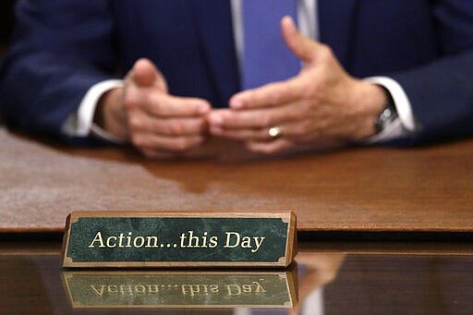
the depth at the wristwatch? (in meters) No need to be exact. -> 1.6 metres
